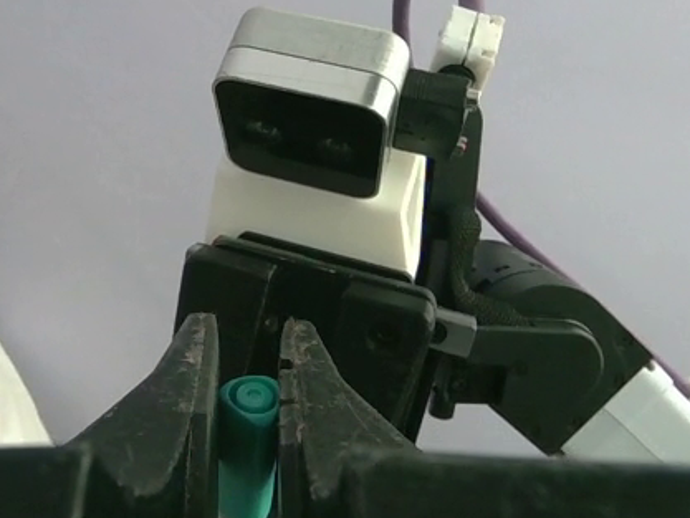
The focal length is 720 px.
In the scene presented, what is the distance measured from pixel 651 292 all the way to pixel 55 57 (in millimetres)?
566

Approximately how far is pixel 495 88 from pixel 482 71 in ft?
1.551

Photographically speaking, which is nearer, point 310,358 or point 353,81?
point 310,358

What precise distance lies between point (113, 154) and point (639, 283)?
1.563 feet

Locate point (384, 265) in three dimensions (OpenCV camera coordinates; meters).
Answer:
(0.010, 0.002, 0.190)

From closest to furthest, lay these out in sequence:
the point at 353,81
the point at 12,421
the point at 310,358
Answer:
the point at 310,358 → the point at 353,81 → the point at 12,421

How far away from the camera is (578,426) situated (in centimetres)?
28.2

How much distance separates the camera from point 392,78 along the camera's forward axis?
0.163 meters

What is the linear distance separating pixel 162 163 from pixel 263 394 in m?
0.538

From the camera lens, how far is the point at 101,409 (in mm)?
641

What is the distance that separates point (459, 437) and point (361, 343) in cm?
51.7

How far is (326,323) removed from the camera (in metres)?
0.180

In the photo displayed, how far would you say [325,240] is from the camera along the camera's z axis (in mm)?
192

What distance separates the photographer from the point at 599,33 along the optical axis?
25.04 inches

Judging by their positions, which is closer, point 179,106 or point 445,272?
point 445,272

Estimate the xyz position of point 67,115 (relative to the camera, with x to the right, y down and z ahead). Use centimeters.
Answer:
(-25.4, -13.1, 62.6)

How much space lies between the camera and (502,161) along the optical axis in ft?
2.090

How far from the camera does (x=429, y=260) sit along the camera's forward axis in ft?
0.872

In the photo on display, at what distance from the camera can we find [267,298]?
172mm

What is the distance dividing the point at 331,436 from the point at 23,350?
2.054 feet

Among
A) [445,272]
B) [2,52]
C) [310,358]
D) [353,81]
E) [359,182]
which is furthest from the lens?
[2,52]

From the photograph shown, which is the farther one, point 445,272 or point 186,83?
point 186,83

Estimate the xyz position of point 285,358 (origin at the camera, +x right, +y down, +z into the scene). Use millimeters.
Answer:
(-10, 17, 121)
